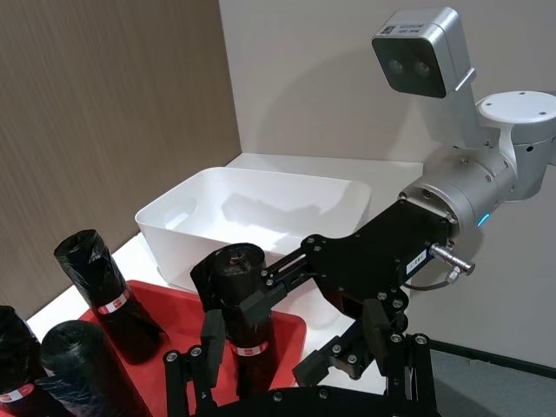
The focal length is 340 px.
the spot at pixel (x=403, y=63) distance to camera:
18.8 cm.
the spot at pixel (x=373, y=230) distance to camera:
24.8 cm.
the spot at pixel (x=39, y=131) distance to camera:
47.4 cm.
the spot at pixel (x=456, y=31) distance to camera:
17.0 cm.
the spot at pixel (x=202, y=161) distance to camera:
83.5 cm.
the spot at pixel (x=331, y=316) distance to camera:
43.1 cm.
